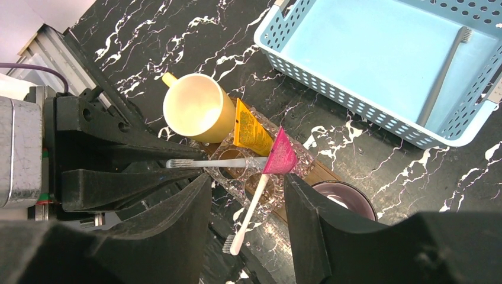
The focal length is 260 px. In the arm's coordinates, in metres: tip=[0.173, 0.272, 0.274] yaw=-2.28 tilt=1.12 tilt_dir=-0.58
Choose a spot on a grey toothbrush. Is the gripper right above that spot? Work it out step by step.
Grey toothbrush: at (441, 77)
Where the gripper would land: (293, 194)
Error right in the picture ≈ 0.218 m
Error up in the picture ≈ 0.158 m
Picture right, in the arm's axes = (cos(yaw), sin(yaw)) = (cos(-2.28), sin(-2.28)) = (-0.651, -0.759)
Picture up, in the arm's axes = (-sin(yaw), cos(yaw)) = (0.759, -0.651)
Move = error right * picture right + error up * picture up = 0.218 * (-0.651, -0.759) + 0.158 * (0.759, -0.651) = (-0.022, -0.268) m
New position = tip + move = (0.173, 0.272) + (-0.022, -0.268) = (0.151, 0.004) m
Distance to move = sqrt((-0.022)^2 + (-0.268)^2) = 0.269 m
Lined up (within 0.02 m)? 0.269 >= 0.02, so no
